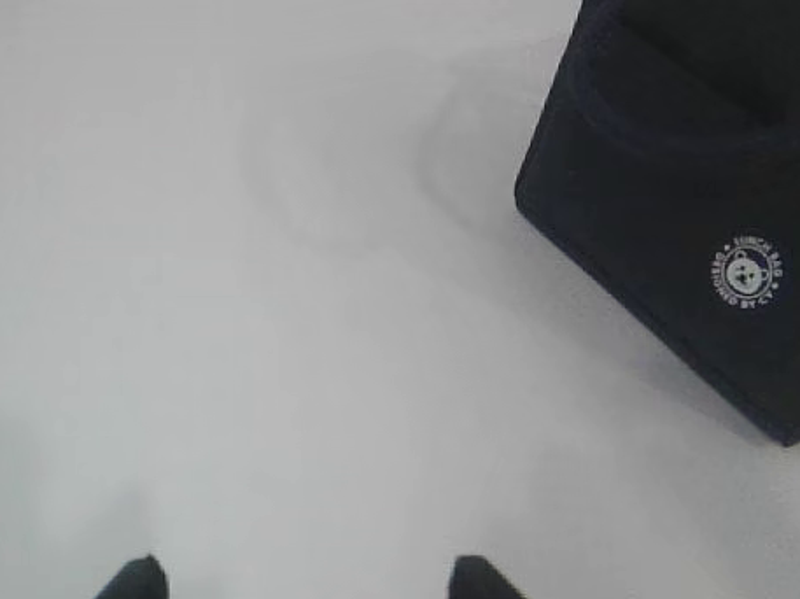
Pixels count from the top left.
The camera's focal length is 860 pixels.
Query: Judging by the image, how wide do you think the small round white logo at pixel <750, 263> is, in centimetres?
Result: 3 cm
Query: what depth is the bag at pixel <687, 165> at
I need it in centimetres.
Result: 38 cm
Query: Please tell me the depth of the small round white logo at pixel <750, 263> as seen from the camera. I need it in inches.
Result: 15 in
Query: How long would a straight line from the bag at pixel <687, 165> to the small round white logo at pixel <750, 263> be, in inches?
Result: 2 in
